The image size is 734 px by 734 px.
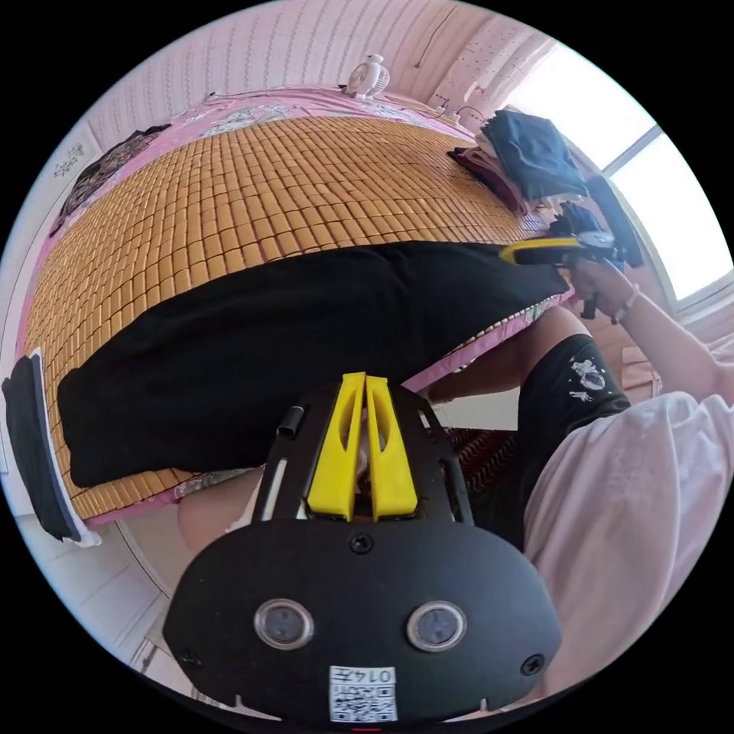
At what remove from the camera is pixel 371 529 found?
48mm

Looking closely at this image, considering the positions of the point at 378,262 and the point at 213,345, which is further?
the point at 378,262

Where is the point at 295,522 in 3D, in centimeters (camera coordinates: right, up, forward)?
(-2.0, -4.1, 4.9)

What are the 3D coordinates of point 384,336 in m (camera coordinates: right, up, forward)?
(0.016, 0.040, 0.226)

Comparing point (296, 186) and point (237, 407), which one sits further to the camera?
point (296, 186)

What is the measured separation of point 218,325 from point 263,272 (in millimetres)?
76

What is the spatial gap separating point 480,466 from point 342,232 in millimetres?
439

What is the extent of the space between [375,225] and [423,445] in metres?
0.31

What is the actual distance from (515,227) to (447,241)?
1.014 feet

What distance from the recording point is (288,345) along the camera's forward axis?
196 millimetres

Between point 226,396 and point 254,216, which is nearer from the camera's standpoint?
point 226,396

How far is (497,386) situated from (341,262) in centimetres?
49.3

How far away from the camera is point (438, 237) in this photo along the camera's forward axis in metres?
0.29

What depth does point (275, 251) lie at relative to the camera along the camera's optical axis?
221mm

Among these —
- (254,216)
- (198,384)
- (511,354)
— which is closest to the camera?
(198,384)

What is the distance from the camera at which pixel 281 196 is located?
243mm

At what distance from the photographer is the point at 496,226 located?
0.36 meters

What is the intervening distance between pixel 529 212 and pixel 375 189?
17.26 inches

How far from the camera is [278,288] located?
0.671 ft

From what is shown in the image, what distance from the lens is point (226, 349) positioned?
0.18m

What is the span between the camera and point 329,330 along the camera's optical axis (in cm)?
21.1

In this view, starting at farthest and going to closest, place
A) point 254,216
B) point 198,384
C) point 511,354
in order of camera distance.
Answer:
point 511,354, point 254,216, point 198,384

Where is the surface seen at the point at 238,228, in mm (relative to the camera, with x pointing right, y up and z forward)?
(-170, 190, 212)
